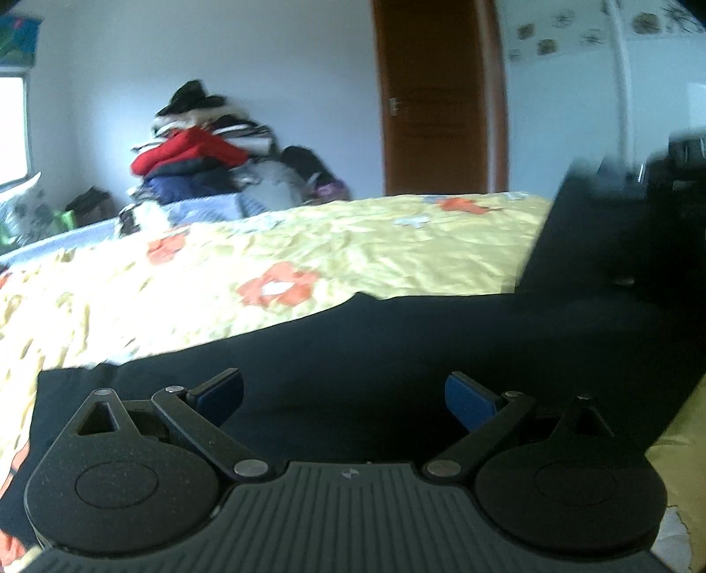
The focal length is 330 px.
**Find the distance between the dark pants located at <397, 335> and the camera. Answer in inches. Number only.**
9.1

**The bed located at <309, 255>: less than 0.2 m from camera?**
No

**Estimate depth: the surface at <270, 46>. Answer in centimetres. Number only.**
183.0

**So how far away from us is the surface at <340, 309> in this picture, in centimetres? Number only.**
26.4

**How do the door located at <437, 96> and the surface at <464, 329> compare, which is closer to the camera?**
surface at <464, 329>

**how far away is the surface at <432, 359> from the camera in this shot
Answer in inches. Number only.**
8.1

